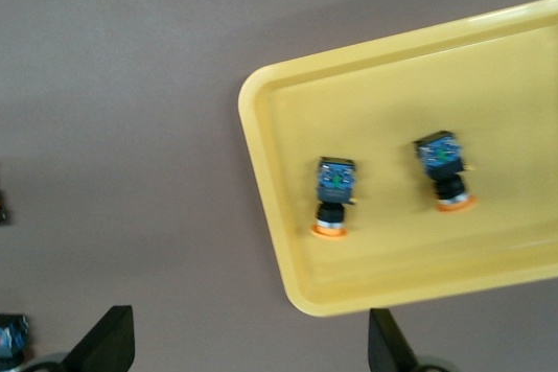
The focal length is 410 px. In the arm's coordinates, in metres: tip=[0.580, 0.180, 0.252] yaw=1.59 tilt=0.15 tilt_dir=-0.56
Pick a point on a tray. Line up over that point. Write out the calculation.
Tray: pixel (541, 66)
Spot straight below the gripper: (290, 169)
Offset right in the picture ≈ 0.238 m
Offset up in the picture ≈ 0.100 m
Picture right, in the arm's axes = (cos(yaw), sin(yaw)) = (cos(1.59), sin(1.59)) = (-0.019, 1.000)
Picture up, in the arm's axes = (-sin(yaw), cos(yaw)) = (-1.000, -0.019)
Move = offset right · picture right + offset up · picture up = 0.238 · (-0.019, 1.000) + 0.100 · (-1.000, -0.019) = (-0.105, 0.236) m
Target = tip + move = (0.580, 0.180) + (-0.105, 0.236) = (0.475, 0.416) m
Distance to move = √((-0.105)² + 0.236²) = 0.258 m
Lined up already (within 0.02 m)? 0.258 ≥ 0.02, so no
